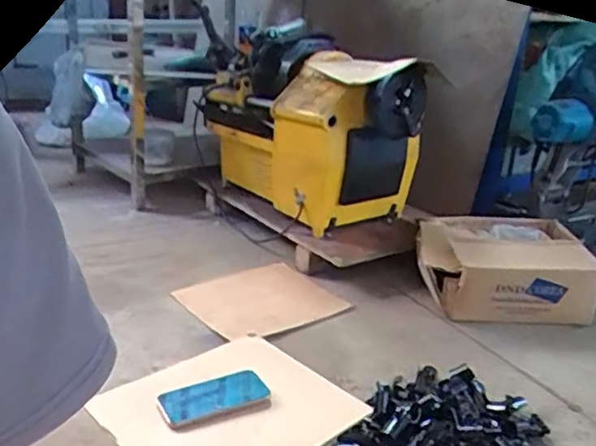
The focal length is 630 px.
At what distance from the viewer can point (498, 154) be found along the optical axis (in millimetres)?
2122

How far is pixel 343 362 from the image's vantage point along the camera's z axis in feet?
4.077

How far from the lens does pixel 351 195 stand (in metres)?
1.665

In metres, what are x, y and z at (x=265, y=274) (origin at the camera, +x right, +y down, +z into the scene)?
(-0.084, 0.135, 1.658)

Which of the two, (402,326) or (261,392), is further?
(402,326)

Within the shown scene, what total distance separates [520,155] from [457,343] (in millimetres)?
926

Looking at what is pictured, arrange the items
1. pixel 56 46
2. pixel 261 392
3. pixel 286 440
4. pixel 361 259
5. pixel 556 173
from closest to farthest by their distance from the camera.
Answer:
pixel 286 440
pixel 261 392
pixel 361 259
pixel 556 173
pixel 56 46

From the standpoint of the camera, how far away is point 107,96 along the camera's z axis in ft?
7.416

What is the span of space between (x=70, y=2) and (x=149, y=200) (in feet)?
2.293

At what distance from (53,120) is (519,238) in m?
1.685

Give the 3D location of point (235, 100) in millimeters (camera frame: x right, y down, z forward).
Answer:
(-177, -343, 1776)

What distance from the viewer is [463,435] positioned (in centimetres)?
94.1

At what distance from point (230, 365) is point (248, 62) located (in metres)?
1.072

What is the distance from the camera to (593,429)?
41.37 inches

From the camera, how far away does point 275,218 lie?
170.4 centimetres

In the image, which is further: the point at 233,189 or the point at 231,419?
the point at 233,189

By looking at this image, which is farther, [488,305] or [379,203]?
[379,203]

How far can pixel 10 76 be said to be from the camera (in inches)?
90.28

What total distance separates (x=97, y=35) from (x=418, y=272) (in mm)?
1576

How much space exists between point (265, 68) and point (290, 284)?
2.062 ft

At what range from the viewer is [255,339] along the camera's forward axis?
101.9 cm

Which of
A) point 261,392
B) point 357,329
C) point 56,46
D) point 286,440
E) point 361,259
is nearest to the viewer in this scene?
point 286,440

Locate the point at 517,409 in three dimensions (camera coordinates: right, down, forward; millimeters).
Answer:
(357, 303, 1028)
